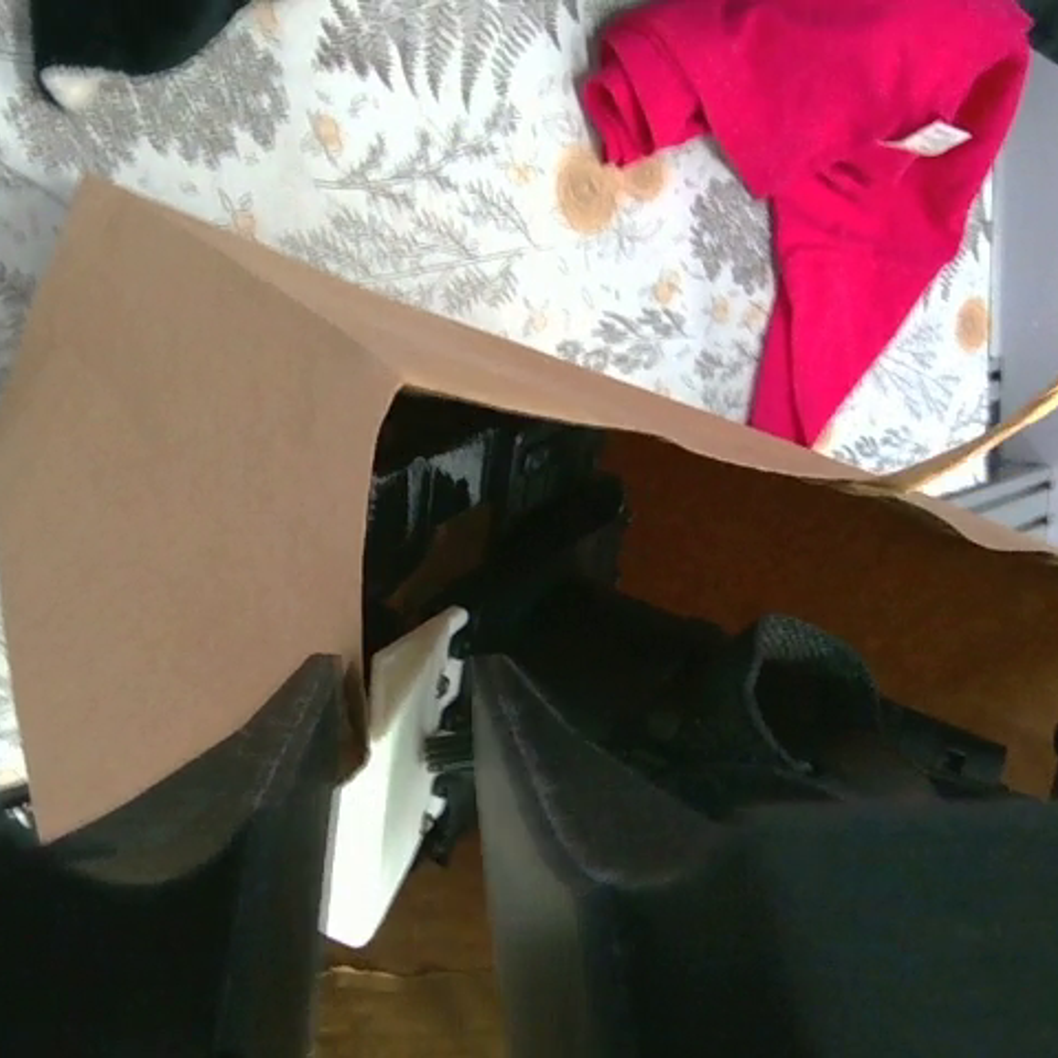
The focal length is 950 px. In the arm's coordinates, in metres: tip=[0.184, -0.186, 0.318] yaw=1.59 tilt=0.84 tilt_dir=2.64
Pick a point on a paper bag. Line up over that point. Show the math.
Paper bag: pixel (217, 364)
Going straight down, the gripper lands at: (72, 477)
Gap right in the picture ≈ -0.008 m (measured in the arm's xy plane; from this camera angle, the point appears right of the landing spot)
Gap up in the picture ≈ 0.046 m
Picture right, in the arm's axes = (cos(yaw), sin(yaw)) = (cos(1.59), sin(1.59)) = (-0.019, 1.000)
Picture up, in the arm's axes = (-sin(yaw), cos(yaw)) = (-1.000, -0.019)
Move = gap right * picture right + gap up * picture up = -0.008 * (-0.019, 1.000) + 0.046 * (-1.000, -0.019) = (-0.046, -0.009) m
Target = tip + move = (0.184, -0.186) + (-0.046, -0.009) = (0.138, -0.195) m
Length of the move = sqrt((-0.046)^2 + (-0.009)^2) = 0.047 m
Lined up before the move (within 0.02 m)? 0.047 >= 0.02, so no
